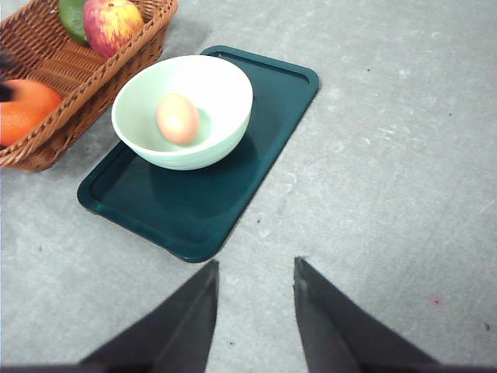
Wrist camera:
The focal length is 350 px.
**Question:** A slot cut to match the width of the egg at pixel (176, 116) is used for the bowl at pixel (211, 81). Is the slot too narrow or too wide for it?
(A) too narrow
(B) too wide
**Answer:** A

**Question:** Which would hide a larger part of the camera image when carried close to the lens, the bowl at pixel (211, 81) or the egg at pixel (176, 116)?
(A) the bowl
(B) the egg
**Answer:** A

